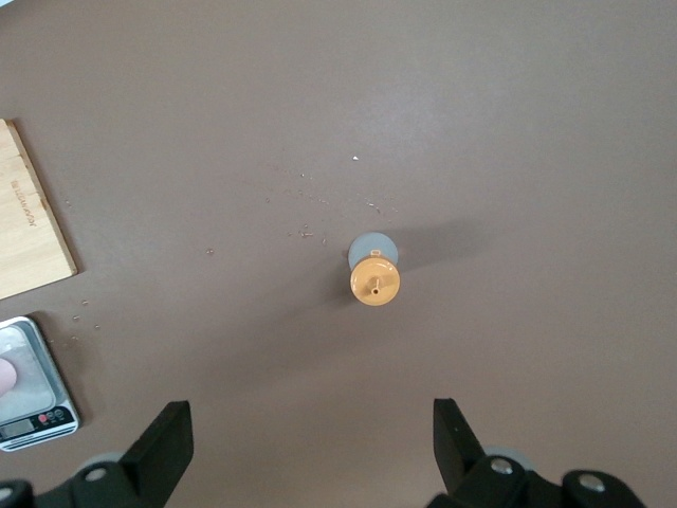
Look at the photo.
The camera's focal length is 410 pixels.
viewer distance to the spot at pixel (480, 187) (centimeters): 57.0
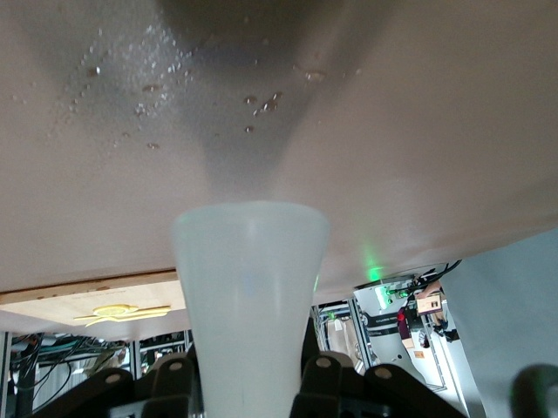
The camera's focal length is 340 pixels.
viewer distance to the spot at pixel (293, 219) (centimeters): 12.8
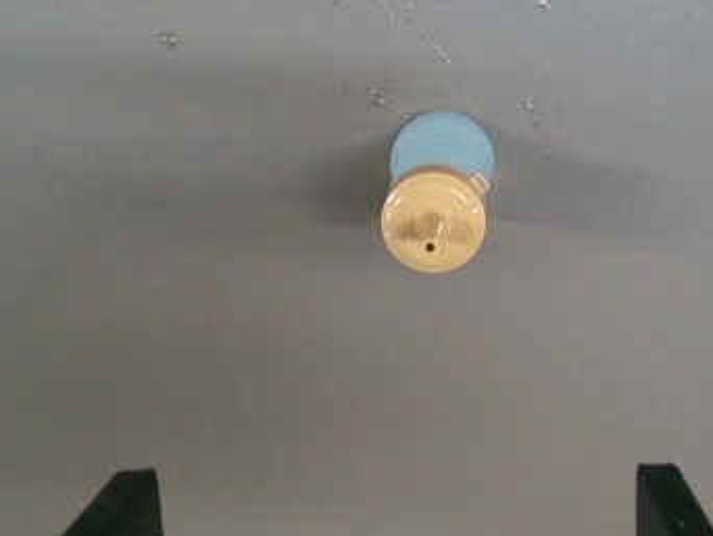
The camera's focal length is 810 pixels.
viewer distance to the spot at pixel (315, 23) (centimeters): 53.4
